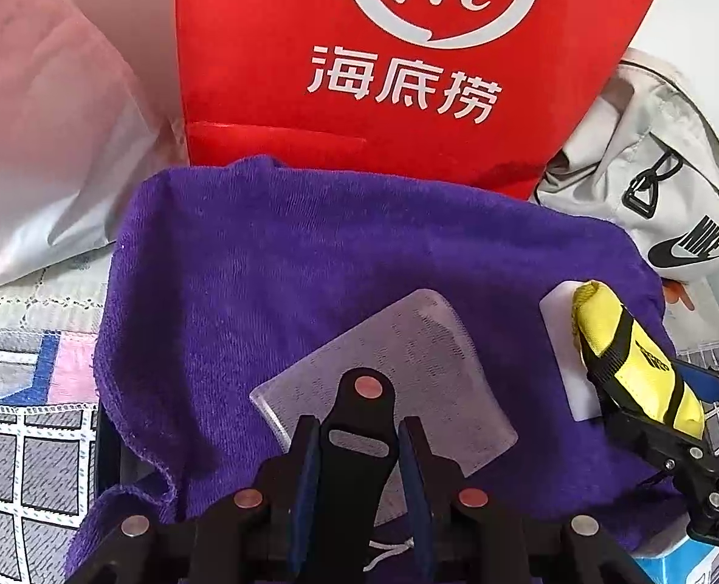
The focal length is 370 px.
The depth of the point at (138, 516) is 6.1 cm.
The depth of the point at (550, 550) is 5.8 cm.
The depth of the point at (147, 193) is 15.7 cm.
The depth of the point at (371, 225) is 20.4 cm.
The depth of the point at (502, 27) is 13.4 cm.
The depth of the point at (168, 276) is 15.8 cm.
